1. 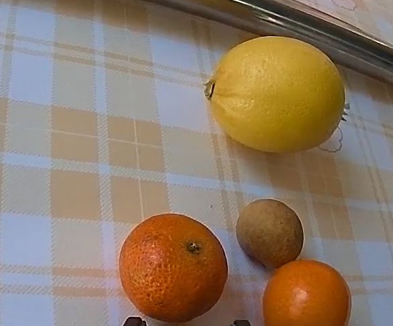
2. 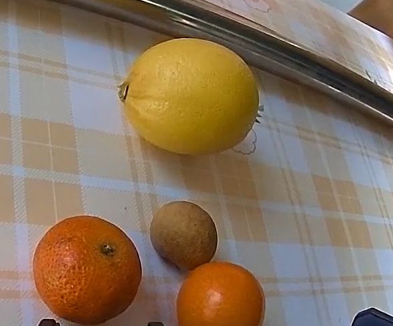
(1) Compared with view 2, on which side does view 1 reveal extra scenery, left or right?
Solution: left
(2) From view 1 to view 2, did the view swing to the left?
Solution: no
